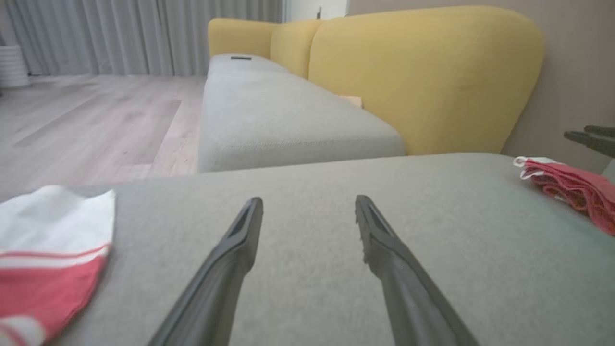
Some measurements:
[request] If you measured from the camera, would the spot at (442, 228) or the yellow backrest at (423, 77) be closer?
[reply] The spot at (442, 228)
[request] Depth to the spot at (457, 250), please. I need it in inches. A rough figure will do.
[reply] 9 in
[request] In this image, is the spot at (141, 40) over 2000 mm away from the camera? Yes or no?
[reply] Yes
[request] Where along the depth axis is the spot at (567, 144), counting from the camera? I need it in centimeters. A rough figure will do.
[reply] 61 cm
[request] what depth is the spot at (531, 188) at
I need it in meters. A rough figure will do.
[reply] 0.36 m
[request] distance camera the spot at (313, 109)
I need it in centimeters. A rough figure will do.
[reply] 70 cm
